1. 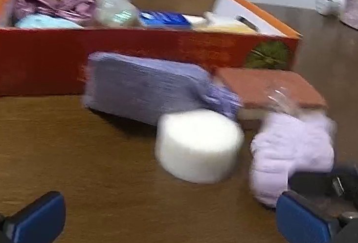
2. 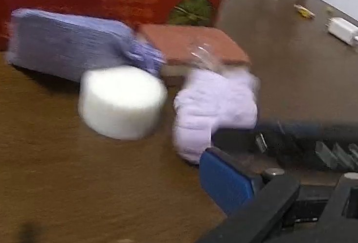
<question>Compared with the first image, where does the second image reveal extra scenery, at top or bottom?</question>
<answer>Bottom</answer>
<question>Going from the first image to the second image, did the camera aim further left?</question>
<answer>No</answer>
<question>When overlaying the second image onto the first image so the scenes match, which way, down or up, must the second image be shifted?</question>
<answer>Down</answer>
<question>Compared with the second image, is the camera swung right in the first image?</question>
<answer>No</answer>
